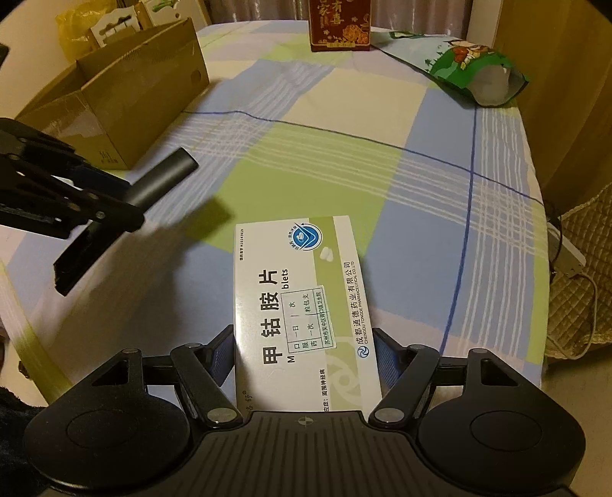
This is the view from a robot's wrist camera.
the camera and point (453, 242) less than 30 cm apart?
Yes.
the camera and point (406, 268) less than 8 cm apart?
No.
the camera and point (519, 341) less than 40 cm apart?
Yes.
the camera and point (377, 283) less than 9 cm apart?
No.
